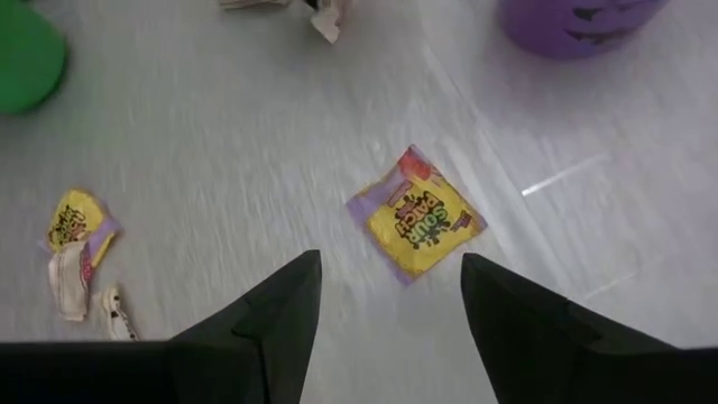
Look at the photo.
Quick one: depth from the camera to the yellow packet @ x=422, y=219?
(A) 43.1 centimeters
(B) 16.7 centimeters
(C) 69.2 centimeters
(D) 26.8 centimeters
(D) 26.8 centimeters

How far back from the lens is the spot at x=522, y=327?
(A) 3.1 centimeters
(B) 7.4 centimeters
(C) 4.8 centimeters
(B) 7.4 centimeters

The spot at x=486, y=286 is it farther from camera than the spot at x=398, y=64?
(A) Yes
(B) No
(B) No

